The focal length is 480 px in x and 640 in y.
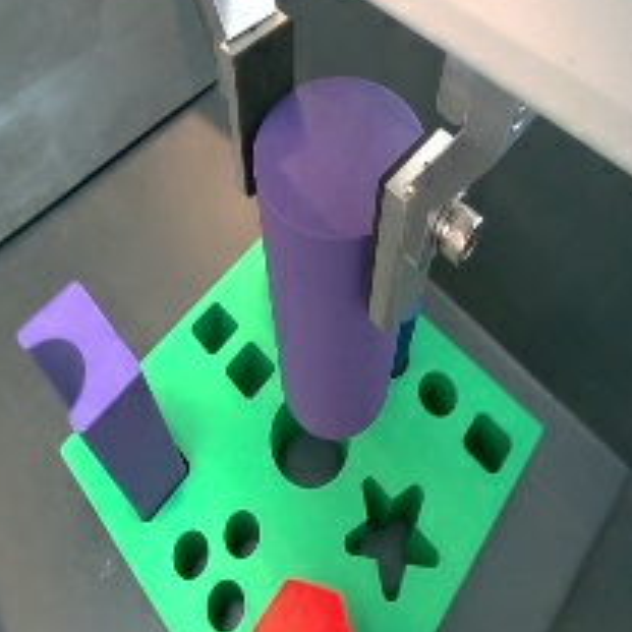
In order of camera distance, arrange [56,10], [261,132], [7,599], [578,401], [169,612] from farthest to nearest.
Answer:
[56,10], [578,401], [7,599], [169,612], [261,132]

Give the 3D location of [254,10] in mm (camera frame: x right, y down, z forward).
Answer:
(-18, -66, 136)

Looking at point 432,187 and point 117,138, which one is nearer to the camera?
point 432,187

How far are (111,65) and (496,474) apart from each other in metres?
0.467

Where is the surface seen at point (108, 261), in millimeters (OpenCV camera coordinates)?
(-195, -39, 442)

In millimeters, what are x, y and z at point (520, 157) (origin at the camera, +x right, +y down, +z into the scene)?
(136, -79, 319)

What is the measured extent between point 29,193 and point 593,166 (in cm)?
47.7

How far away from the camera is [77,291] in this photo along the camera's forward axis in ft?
0.790

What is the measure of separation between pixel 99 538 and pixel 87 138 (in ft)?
1.003

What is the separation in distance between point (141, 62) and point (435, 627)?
1.594ft

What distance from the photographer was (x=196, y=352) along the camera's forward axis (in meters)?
0.342

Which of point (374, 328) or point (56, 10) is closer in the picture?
point (374, 328)

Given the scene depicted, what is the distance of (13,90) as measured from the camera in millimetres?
448

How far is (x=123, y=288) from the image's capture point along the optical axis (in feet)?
1.404

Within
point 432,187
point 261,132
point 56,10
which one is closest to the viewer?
point 432,187

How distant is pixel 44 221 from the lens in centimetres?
46.2

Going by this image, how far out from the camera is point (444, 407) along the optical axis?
35.7cm

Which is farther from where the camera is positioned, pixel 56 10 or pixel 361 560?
pixel 56 10

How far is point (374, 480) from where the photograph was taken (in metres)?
0.307

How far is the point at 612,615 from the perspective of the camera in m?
0.296

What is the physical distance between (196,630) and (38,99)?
40.8 cm

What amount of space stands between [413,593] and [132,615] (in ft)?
0.613

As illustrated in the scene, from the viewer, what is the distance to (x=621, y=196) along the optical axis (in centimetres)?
28.2
